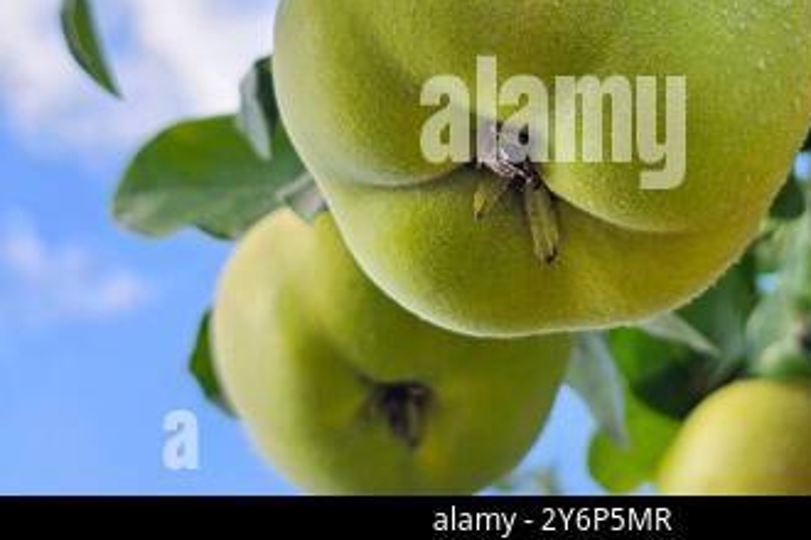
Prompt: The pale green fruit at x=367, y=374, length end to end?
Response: 0.077 m.

